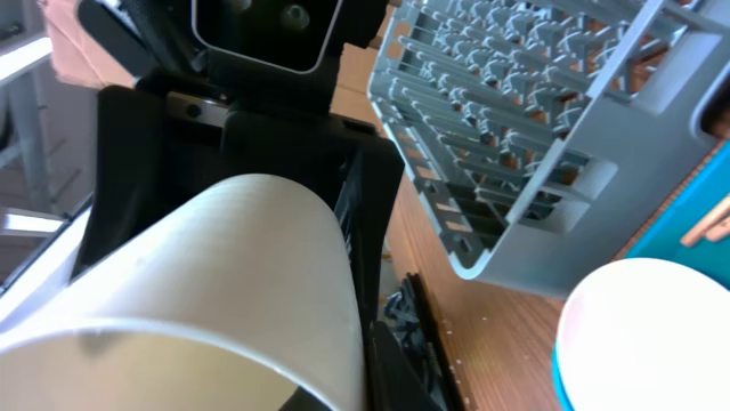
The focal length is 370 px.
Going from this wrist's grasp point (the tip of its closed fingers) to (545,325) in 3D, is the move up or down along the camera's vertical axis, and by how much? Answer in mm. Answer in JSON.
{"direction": "down", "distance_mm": 78}

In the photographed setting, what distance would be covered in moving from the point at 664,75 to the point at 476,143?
0.793 feet

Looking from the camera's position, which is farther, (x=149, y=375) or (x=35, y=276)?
(x=35, y=276)

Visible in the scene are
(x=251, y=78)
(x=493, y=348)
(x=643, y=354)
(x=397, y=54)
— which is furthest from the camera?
(x=397, y=54)

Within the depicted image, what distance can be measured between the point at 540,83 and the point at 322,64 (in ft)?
1.040

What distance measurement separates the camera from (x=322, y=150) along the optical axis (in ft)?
0.476

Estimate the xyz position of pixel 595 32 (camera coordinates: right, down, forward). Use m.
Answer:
(0.209, -0.153, 0.327)

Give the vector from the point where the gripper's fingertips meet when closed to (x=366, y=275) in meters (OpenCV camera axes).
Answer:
(0.002, -0.010, 0.035)

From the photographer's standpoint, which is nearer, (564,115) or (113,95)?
(113,95)

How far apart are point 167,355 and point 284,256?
51mm

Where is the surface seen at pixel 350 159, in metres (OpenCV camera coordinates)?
(-0.004, -0.018, 0.148)

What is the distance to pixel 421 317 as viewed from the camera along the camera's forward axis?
515 mm

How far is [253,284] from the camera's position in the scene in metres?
0.064

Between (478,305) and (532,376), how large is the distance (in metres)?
0.103

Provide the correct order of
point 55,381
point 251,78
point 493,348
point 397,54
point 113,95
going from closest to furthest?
point 55,381 → point 113,95 → point 251,78 → point 493,348 → point 397,54

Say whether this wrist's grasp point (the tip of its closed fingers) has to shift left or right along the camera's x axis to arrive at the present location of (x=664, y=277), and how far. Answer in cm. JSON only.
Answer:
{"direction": "right", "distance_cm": 18.1}

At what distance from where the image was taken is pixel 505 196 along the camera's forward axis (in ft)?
1.038

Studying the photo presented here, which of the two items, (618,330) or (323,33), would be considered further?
(618,330)

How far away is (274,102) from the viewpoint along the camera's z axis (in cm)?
14.2

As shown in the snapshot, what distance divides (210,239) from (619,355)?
30.1 cm

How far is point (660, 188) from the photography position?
256 millimetres

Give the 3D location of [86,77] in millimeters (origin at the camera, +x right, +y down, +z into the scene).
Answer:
(-561, -258, 746)

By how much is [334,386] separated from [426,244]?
52.5cm

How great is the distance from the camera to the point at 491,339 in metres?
0.403

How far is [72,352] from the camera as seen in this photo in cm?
7.7

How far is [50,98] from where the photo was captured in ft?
10.019

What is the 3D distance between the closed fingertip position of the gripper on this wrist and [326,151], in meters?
0.076
